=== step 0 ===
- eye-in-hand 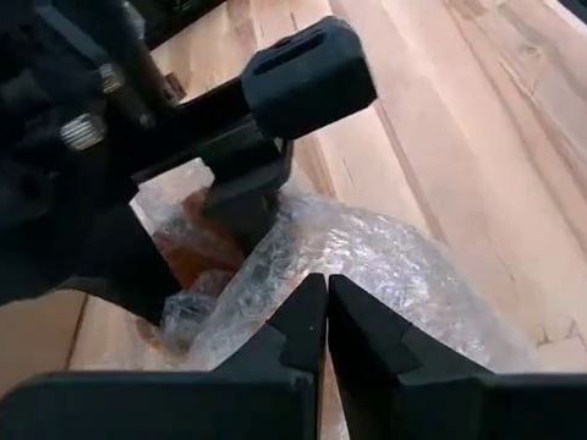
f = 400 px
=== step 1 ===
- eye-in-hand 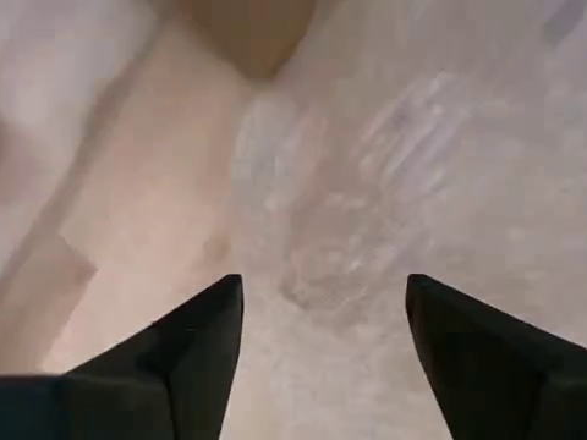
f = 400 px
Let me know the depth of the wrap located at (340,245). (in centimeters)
About 17.7 centimeters.
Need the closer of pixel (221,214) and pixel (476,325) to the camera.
Pixel (476,325).
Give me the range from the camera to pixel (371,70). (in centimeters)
About 17.6 centimeters.
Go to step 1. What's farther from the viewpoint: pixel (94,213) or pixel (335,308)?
Pixel (94,213).
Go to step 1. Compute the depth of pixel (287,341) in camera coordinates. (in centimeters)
About 18.0 centimeters.
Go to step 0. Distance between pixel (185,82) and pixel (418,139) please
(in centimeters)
About 32.5 centimeters.
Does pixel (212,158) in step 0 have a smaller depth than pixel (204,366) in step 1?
No.
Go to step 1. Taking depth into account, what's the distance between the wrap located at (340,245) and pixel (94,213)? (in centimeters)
About 12.8 centimeters.
